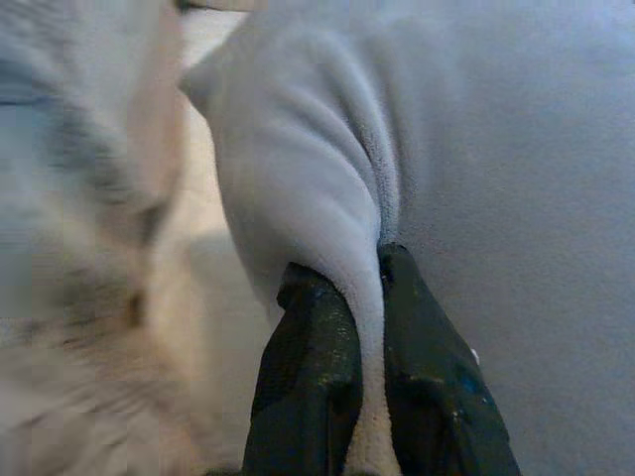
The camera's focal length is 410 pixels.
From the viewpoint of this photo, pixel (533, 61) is 0.111 meters away.
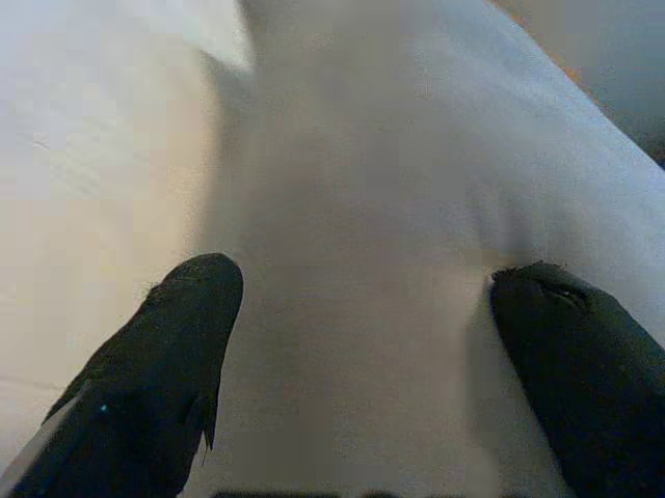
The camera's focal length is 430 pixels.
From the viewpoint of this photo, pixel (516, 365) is 0.091 meters away.
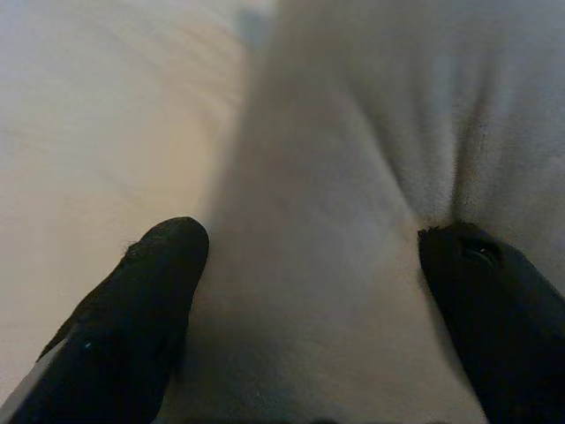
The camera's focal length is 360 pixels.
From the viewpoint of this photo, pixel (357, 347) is 0.093 meters away.
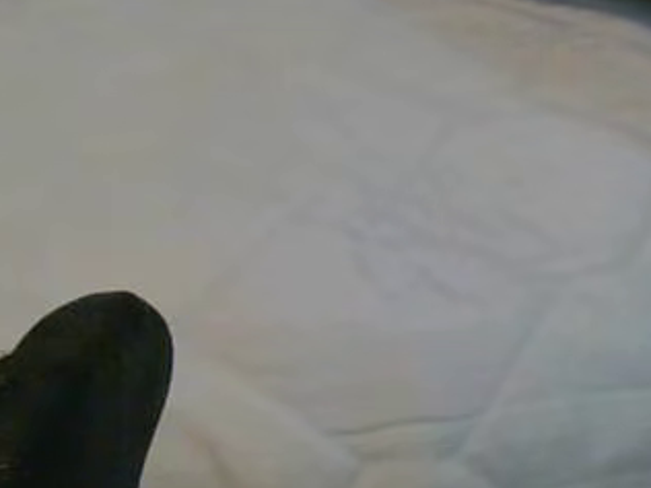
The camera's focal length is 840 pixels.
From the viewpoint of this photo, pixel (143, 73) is 0.491 meters away.
